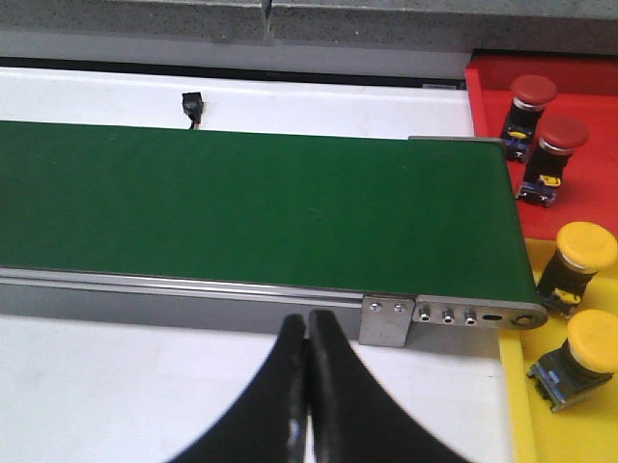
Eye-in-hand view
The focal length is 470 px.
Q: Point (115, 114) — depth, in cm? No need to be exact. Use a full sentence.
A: Point (115, 114) has a depth from the camera of 53 cm.
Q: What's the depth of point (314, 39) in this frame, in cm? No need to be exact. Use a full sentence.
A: Point (314, 39) has a depth from the camera of 51 cm.
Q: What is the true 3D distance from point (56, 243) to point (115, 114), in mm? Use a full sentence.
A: Measured point to point, point (56, 243) and point (115, 114) are 242 mm apart.
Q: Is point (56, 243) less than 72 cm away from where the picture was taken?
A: Yes.
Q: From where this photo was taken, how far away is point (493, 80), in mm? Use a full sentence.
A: The camera sees point (493, 80) at a depth of 530 mm.
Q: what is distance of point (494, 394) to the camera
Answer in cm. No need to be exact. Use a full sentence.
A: The distance between the lens and point (494, 394) is 33 cm.
